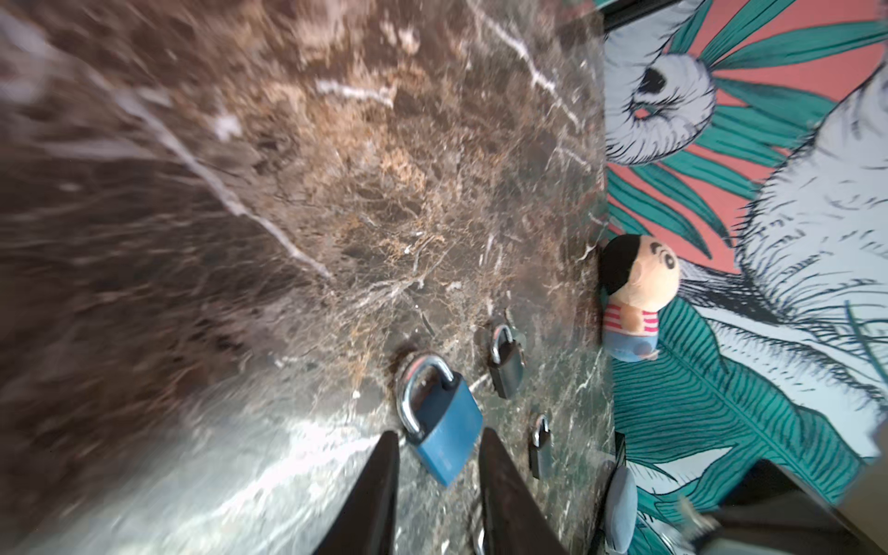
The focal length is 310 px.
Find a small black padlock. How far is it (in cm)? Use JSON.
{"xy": [541, 438], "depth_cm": 29.2}
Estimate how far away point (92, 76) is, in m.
0.081
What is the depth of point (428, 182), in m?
0.180
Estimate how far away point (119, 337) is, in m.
0.085
